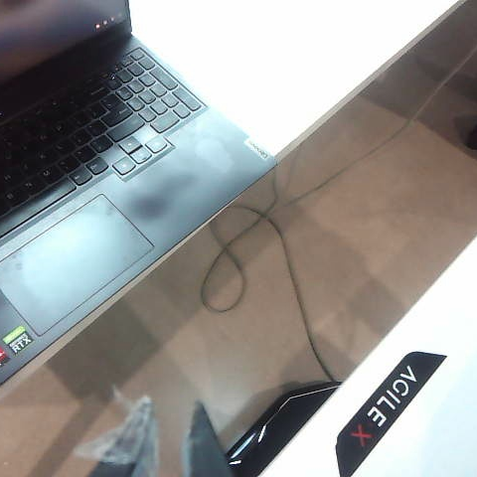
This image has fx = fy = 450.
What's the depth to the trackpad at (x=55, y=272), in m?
0.384 m, roughly.
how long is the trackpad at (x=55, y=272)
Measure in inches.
Around 4.6 in long.
